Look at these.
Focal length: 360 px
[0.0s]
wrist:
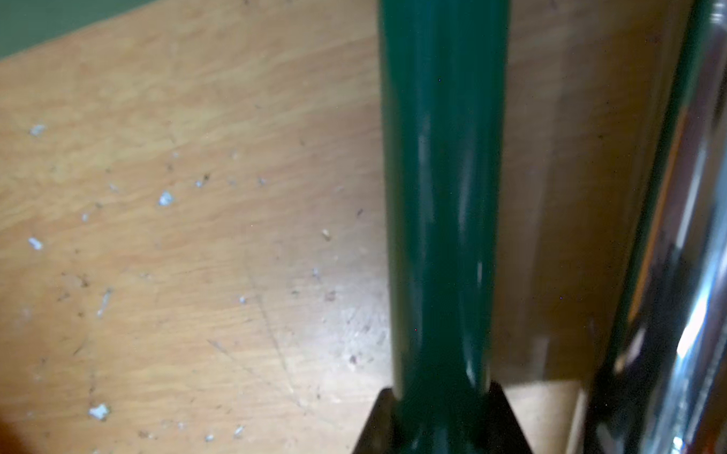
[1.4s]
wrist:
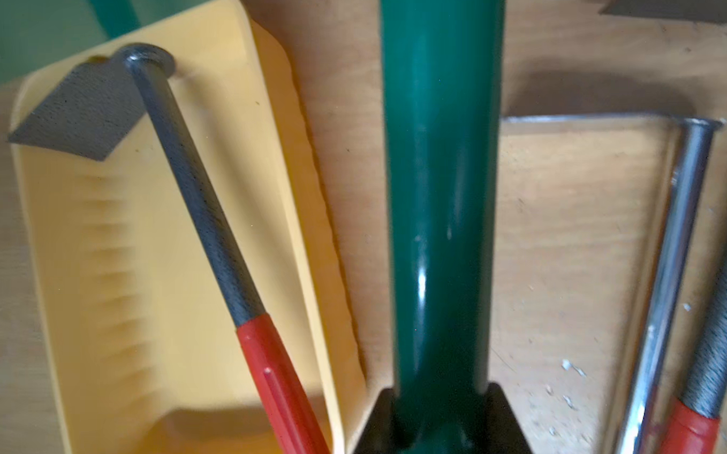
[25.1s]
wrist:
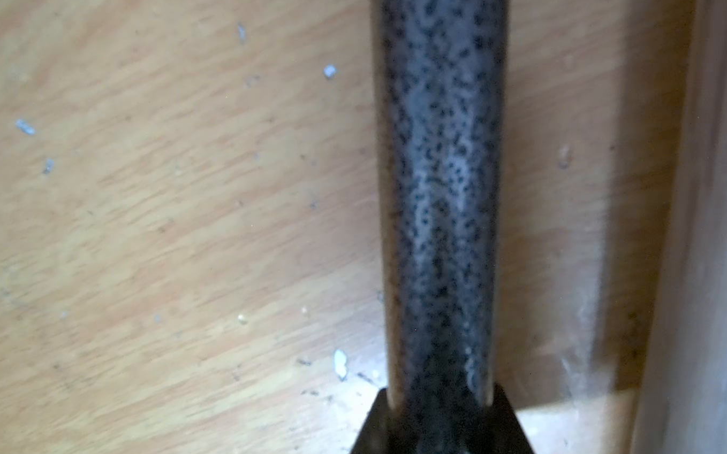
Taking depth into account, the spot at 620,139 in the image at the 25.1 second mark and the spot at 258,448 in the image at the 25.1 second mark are 13.2 cm apart.
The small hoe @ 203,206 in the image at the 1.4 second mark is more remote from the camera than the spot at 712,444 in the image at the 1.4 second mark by 10.4 cm.
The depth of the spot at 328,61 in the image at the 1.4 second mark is 30.4 cm.
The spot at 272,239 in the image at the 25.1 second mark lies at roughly 10.0 cm from the camera.
